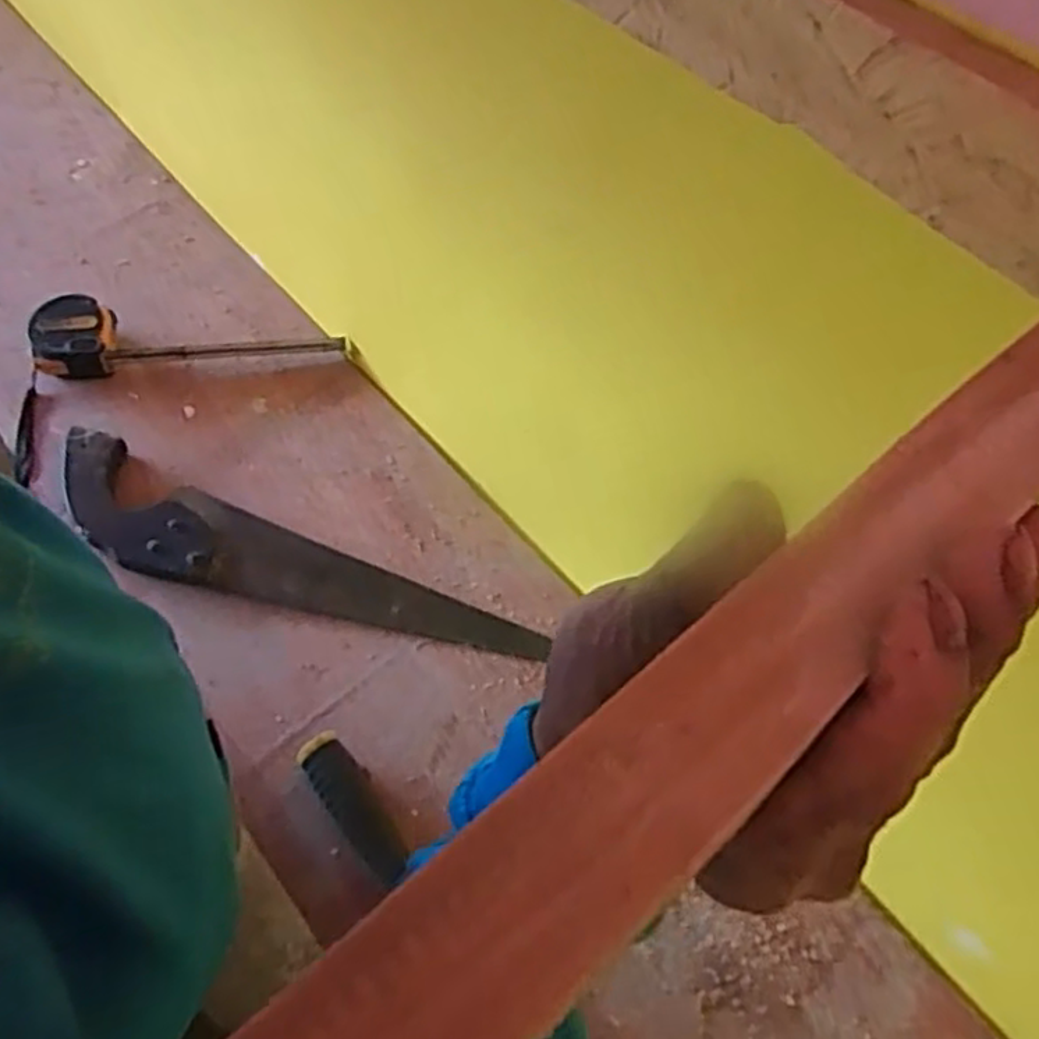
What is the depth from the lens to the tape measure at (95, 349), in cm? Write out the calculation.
Opposite edges: (27, 339), (346, 339)
Real size parallel to the image plane ≈ 30.1 cm
Apparent size = 346 - 27 = 319 px
Focal length ≈ 910 px
Depth = focal length · real size / apparent size = 910 · 30.1 / 319 = 85.9 cm
